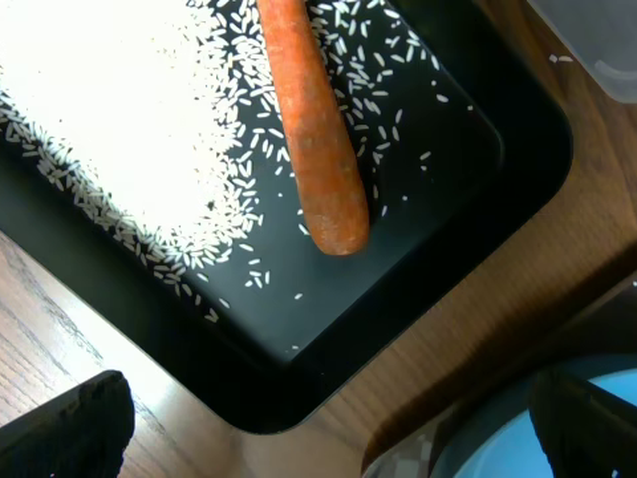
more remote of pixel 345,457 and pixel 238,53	pixel 345,457
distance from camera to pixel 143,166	0.199 m
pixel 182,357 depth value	0.190 m
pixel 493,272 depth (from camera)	0.218 m
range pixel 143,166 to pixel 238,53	0.066 m
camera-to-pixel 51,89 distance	0.191 m
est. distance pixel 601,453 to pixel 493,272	0.158 m
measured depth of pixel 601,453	0.067 m
